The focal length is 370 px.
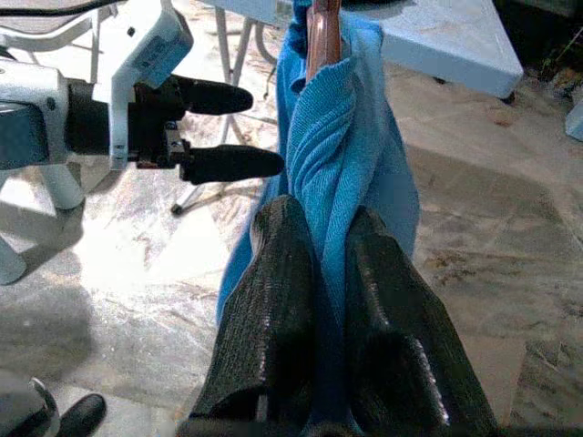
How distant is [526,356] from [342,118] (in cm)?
123.0

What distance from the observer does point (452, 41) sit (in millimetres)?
589

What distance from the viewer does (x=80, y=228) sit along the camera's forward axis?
40.20 inches

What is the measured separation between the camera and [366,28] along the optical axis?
0.452ft

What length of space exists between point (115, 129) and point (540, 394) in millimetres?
1205

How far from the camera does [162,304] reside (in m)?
0.944

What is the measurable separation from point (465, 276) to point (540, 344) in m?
0.270

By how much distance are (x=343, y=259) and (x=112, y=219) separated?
1.108 meters

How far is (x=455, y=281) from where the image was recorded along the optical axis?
115.0 cm

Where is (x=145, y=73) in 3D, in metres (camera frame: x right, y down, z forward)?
(-0.088, -0.084, 0.220)

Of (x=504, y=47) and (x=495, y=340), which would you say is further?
(x=495, y=340)

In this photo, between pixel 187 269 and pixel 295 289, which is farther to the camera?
pixel 187 269

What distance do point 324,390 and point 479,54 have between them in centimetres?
65.2

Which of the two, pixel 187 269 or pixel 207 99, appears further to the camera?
pixel 187 269

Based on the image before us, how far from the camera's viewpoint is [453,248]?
1233 millimetres

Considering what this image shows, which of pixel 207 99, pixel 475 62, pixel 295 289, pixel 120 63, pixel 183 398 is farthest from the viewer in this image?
pixel 183 398

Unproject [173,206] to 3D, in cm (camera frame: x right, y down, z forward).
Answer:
(-35.1, -2.4, 109.4)

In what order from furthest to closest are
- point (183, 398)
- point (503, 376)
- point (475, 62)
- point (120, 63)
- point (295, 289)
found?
point (503, 376), point (183, 398), point (475, 62), point (120, 63), point (295, 289)

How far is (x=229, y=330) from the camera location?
61mm

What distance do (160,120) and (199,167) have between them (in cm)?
4.0

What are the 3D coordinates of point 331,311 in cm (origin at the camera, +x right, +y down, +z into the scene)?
(0.7, 1.9, 7.0)

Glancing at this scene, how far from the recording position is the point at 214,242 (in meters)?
1.072

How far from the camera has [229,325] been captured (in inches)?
2.42
